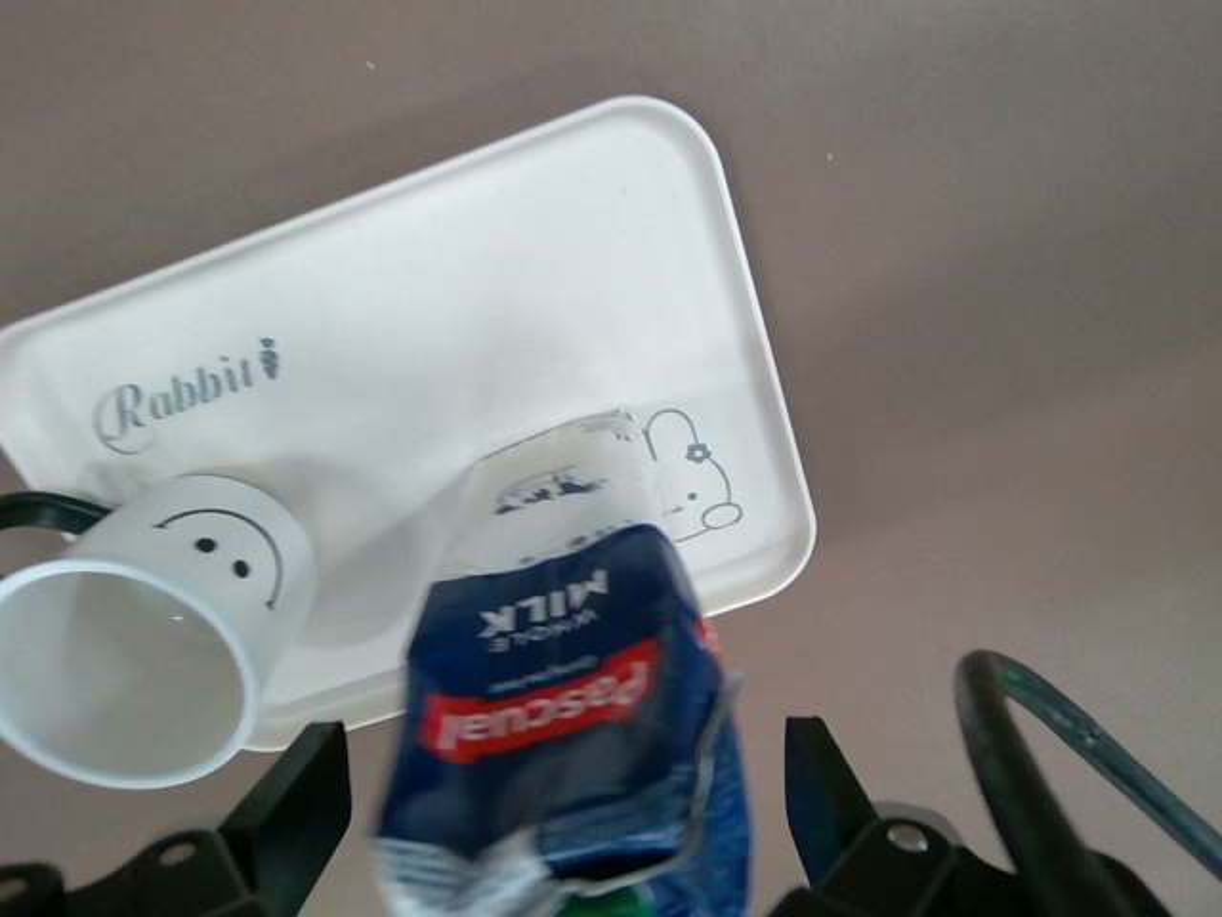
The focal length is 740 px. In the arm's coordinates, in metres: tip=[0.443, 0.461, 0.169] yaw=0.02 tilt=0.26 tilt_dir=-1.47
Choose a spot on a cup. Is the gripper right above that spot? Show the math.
Cup: pixel (134, 650)
Where the gripper would land: (578, 461)
Offset right in the picture ≈ -0.173 m
Offset up in the picture ≈ -0.055 m
Picture right, in the arm's axes = (cos(yaw), sin(yaw)) = (cos(0.02), sin(0.02)) = (1.000, 0.020)
Picture up, in the arm's axes = (-sin(yaw), cos(yaw)) = (-0.020, 1.000)
Move = offset right · picture right + offset up · picture up = -0.173 · (1.000, 0.020) + (-0.055) · (-0.020, 1.000) = (-0.172, -0.058) m
New position = tip + move = (0.443, 0.461) + (-0.172, -0.058) = (0.271, 0.403) m
Length of the move = √((-0.172)² + (-0.058)²) = 0.182 m
Lined up (within 0.02 m)? 0.182 ≥ 0.02, so no
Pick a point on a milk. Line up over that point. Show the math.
Milk: pixel (554, 709)
Where the gripper would land: (578, 461)
Offset right in the picture ≈ -0.002 m
Offset up in the picture ≈ 0.017 m (as if seen from straight overhead; perspective puts the point's pixel below the landing spot)
Picture right, in the arm's axes = (cos(yaw), sin(yaw)) = (cos(0.02), sin(0.02)) = (1.000, 0.020)
Picture up, in the arm's axes = (-sin(yaw), cos(yaw)) = (-0.020, 1.000)
Move = offset right · picture right + offset up · picture up = -0.002 · (1.000, 0.020) + 0.017 · (-0.020, 1.000) = (-0.002, 0.017) m
New position = tip + move = (0.443, 0.461) + (-0.002, 0.017) = (0.441, 0.478) m
Length of the move = √((-0.002)² + 0.017²) = 0.017 m
Lined up to begin with (within 0.02 m)? 0.017 < 0.02, so yes
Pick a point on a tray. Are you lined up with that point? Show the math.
Tray: pixel (478, 287)
Where the gripper would land: (578, 461)
Offset right in the picture ≈ -0.037 m
Offset up in the picture ≈ 0.075 m
Picture right, in the arm's axes = (cos(yaw), sin(yaw)) = (cos(0.02), sin(0.02)) = (1.000, 0.020)
Picture up, in the arm's axes = (-sin(yaw), cos(yaw)) = (-0.020, 1.000)
Move = offset right · picture right + offset up · picture up = -0.037 · (1.000, 0.020) + 0.075 · (-0.020, 1.000) = (-0.038, 0.074) m
New position = tip + move = (0.443, 0.461) + (-0.038, 0.074) = (0.405, 0.535) m
Length of the move = √((-0.038)² + 0.074²) = 0.083 m
Lined up (within 0.02 m)? 0.083 ≥ 0.02, so no
